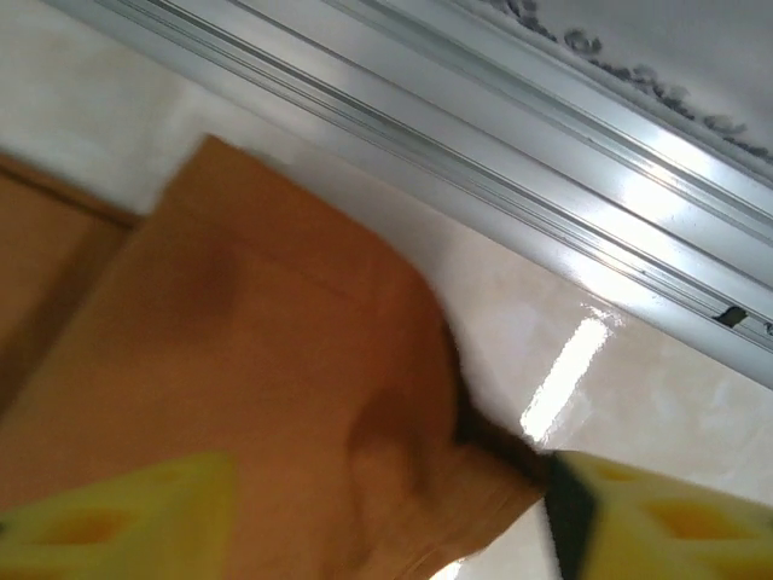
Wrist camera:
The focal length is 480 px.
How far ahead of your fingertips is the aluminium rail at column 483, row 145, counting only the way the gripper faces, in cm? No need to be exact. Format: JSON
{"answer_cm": 9}
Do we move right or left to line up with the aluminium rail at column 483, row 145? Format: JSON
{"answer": "right"}
